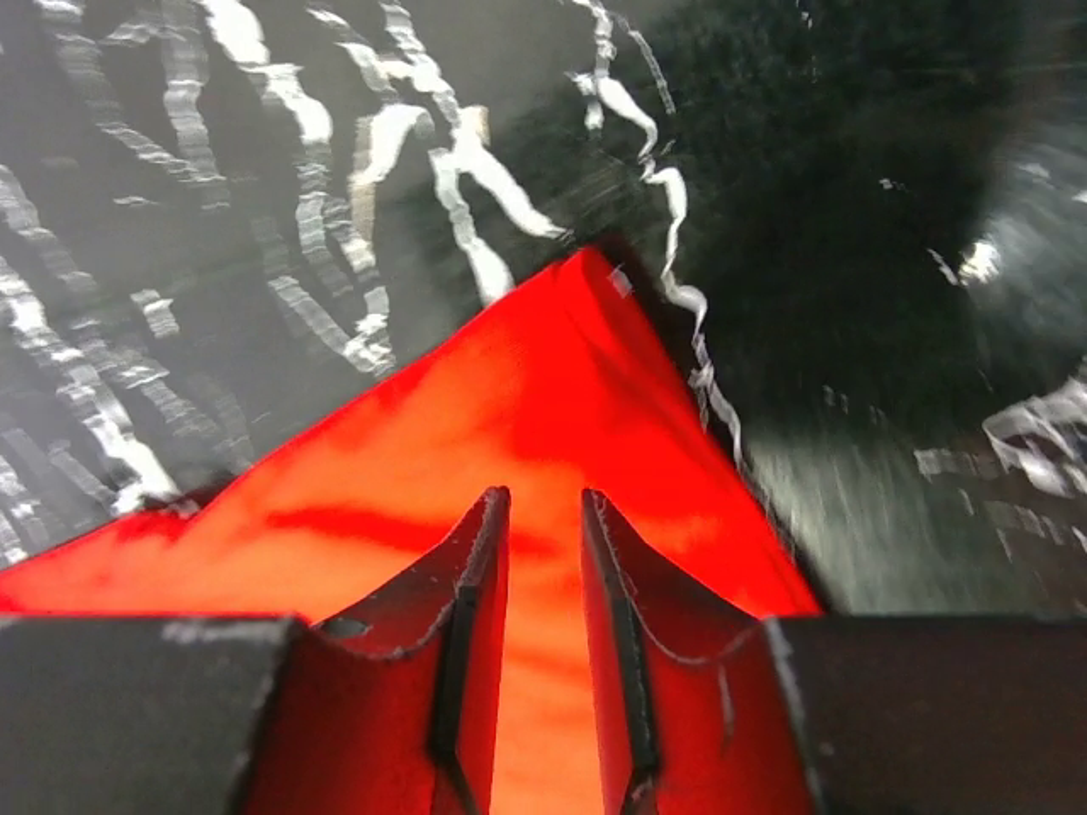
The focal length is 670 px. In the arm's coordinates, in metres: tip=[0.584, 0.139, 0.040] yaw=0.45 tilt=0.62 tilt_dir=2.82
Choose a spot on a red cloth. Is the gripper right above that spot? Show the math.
Red cloth: at (556, 398)
Where the gripper would land: (573, 468)
Error right in the picture ≈ -0.004 m
Error up in the picture ≈ 0.019 m
Picture right, in the arm's axes = (cos(yaw), sin(yaw)) = (cos(0.45), sin(0.45)) = (0.900, 0.435)
Picture up, in the arm's axes = (-sin(yaw), cos(yaw)) = (-0.435, 0.900)
Move = error right * picture right + error up * picture up = -0.004 * (0.900, 0.435) + 0.019 * (-0.435, 0.900) = (-0.012, 0.015) m
New position = tip + move = (0.584, 0.139) + (-0.012, 0.015) = (0.572, 0.154) m
Length of the move = sqrt((-0.012)^2 + 0.015^2) = 0.019 m
Lined up (within 0.02 m)? 0.019 < 0.02, so yes
